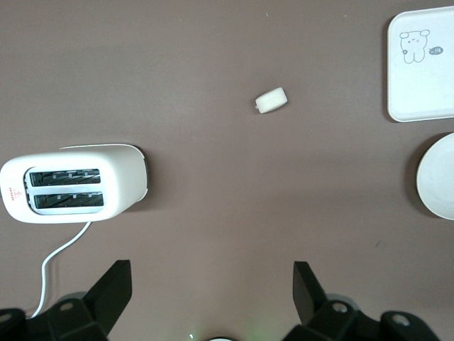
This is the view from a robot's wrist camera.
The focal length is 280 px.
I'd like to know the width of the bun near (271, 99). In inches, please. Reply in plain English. The estimated width of the bun near (271, 99) is 1.6 inches.
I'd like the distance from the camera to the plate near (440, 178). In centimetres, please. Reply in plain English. From the lens, the plate near (440, 178) is about 61.1 centimetres away.
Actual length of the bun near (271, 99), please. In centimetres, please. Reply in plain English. From one end to the other, the bun near (271, 99) is roughly 6.8 centimetres.
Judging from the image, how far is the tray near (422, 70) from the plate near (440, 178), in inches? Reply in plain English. Measured in 3D, the distance from the tray near (422, 70) to the plate near (440, 178) is 9.5 inches.
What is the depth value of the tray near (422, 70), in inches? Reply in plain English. Along the camera's viewing axis, the tray near (422, 70) is 22.8 inches out.
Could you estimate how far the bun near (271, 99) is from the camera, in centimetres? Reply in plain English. The bun near (271, 99) has a depth from the camera of 57.2 centimetres.
